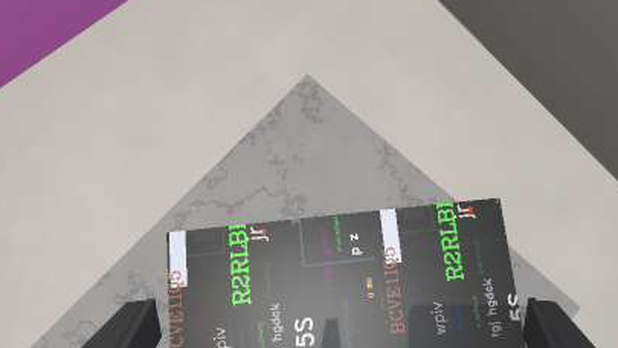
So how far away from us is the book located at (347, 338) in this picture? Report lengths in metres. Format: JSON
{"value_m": 0.388}
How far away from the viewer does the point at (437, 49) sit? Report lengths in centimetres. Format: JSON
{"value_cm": 47.4}
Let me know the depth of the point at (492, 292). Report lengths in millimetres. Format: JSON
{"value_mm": 389}
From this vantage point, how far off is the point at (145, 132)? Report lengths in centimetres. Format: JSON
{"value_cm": 47.0}
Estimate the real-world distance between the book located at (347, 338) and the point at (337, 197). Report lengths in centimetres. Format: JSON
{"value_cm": 11.3}
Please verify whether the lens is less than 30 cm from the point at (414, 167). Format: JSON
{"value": false}
